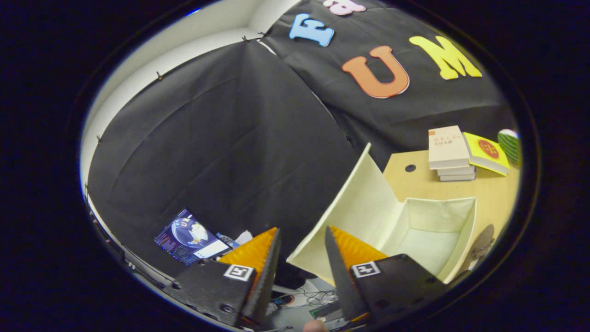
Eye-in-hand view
At what distance from the camera does the point at (279, 219) appear?
a. 43.8 cm
b. 91.9 cm
Answer: b
Estimate how far from the lens the point at (351, 145) is.
a. 103.0 cm
b. 161.7 cm
Answer: a
Estimate how far from the lens the point at (403, 235) is.
a. 16.1 cm
b. 33.6 cm
Answer: b
I'd like the distance from the camera to the point at (366, 129).
a. 89.9 cm
b. 164.2 cm
c. 27.0 cm
d. 49.3 cm
Answer: a
How much more depth does the point at (288, 92) have than the point at (410, 110)?
a. 37.4 cm
b. 26.5 cm
c. 18.8 cm
d. 13.3 cm
Answer: b
What distance separates the point at (341, 178) from the camera?
a. 99.6 cm
b. 144.9 cm
Answer: a
